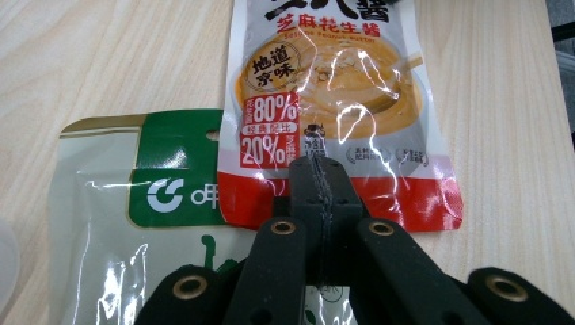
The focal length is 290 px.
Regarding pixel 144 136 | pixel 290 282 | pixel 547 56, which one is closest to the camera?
pixel 290 282

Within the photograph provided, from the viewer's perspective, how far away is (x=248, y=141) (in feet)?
0.351

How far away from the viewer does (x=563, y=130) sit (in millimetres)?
141

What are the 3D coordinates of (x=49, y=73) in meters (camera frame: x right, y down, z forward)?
(-0.099, -0.037, 0.122)

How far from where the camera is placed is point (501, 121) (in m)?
0.139

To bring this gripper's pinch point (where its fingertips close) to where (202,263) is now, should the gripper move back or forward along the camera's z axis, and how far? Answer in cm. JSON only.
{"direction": "back", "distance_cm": 2.1}

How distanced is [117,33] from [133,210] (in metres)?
0.090

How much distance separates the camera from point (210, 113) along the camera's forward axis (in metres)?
0.119

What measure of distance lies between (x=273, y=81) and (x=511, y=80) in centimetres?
12.8

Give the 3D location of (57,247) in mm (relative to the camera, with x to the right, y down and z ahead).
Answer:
(-73, 27, 93)

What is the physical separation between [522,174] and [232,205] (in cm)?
12.6

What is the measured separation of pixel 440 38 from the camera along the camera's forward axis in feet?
0.516

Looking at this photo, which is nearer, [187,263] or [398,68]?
[187,263]

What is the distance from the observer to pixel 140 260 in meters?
0.089

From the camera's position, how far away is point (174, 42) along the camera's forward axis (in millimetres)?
136

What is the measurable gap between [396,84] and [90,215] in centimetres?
12.1

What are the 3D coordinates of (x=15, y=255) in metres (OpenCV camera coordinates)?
(-0.082, 0.028, 0.088)

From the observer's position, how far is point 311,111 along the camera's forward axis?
0.351 ft

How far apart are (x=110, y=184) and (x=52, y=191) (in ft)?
0.070

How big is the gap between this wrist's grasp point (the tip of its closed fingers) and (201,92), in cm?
6.1

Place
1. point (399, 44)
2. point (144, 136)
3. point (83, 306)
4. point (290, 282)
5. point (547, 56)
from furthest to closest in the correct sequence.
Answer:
point (547, 56)
point (399, 44)
point (144, 136)
point (83, 306)
point (290, 282)

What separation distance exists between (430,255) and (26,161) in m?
0.153

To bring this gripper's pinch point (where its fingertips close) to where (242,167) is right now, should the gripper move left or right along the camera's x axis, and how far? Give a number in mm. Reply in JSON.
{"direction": "left", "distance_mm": 26}

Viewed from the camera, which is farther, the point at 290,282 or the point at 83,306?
the point at 83,306

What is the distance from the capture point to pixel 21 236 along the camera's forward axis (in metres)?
0.096

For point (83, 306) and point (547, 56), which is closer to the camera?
point (83, 306)

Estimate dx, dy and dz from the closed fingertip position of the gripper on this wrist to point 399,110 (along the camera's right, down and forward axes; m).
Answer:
(0.034, -0.027, 0.002)
